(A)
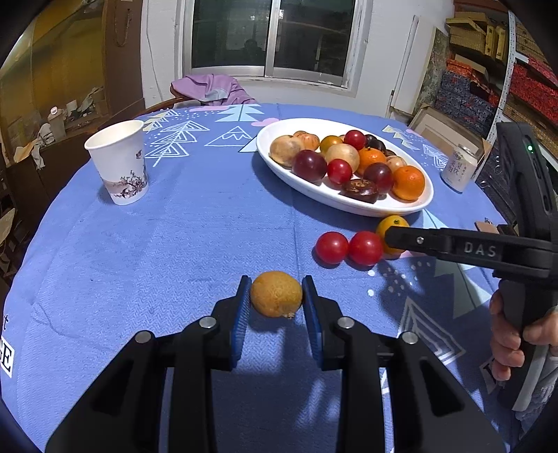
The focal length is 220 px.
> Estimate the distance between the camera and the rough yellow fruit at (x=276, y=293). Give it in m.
0.104
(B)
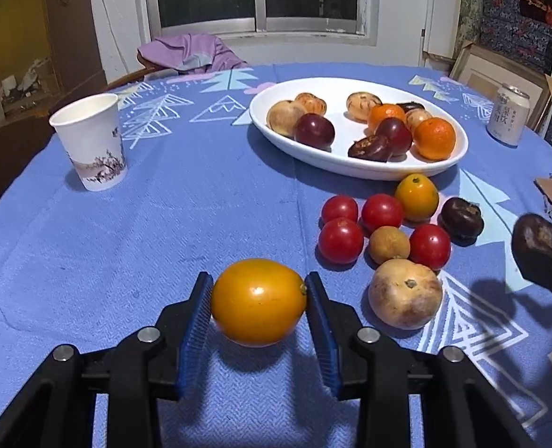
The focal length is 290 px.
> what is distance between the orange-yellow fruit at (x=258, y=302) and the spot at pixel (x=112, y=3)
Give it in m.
1.480
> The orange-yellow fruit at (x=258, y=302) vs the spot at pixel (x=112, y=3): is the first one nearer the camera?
Yes
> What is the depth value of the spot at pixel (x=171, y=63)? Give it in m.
0.924
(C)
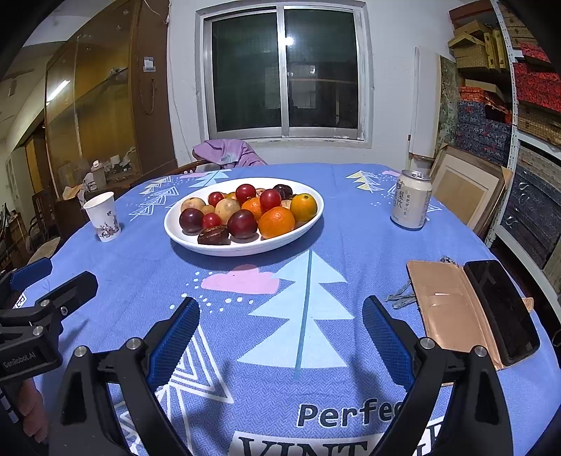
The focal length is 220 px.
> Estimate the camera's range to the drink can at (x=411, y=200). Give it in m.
0.292
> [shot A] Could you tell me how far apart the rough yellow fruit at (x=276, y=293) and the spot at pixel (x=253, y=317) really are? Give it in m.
0.048
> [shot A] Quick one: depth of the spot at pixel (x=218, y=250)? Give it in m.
0.176
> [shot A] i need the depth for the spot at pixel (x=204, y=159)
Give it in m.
0.279
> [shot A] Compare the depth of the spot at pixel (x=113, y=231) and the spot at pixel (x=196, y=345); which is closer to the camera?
spot at pixel (x=196, y=345)
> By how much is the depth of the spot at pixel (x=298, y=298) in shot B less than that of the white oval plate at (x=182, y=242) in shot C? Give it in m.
0.135
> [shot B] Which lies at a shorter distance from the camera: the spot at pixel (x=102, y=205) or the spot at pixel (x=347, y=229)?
spot at pixel (x=347, y=229)
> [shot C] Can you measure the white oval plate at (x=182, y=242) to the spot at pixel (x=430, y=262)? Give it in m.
0.318
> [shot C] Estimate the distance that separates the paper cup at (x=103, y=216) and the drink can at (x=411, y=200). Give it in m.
0.535
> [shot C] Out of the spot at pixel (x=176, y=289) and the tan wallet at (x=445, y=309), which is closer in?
tan wallet at (x=445, y=309)
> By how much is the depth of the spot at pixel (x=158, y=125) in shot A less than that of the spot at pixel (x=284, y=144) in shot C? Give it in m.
0.961
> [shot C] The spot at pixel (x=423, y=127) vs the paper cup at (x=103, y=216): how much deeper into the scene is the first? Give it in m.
0.785
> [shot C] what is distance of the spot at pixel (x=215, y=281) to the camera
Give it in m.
0.239
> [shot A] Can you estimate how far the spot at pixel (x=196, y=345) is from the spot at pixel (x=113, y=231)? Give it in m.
0.180
